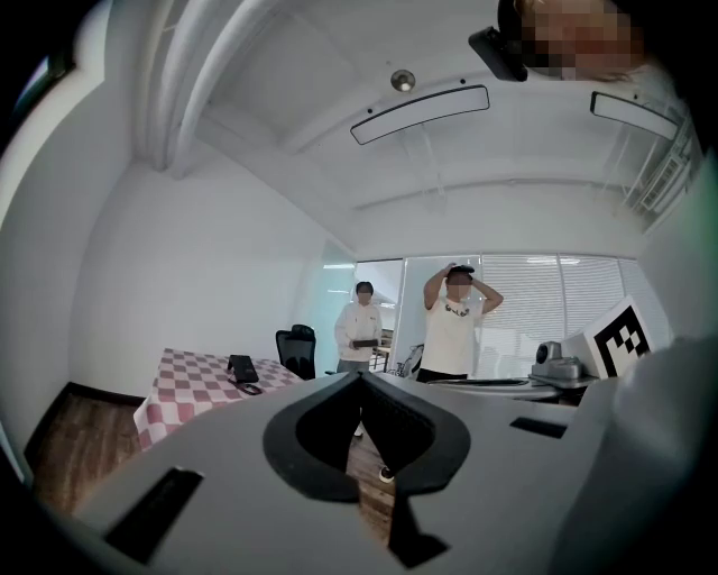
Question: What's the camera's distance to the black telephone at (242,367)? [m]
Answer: about 0.757 m

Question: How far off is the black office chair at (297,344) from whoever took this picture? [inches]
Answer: about 68.6 in

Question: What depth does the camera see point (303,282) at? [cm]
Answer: about 220.3 cm

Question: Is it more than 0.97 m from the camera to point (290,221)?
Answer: yes

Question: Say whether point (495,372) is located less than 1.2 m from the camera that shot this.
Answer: no

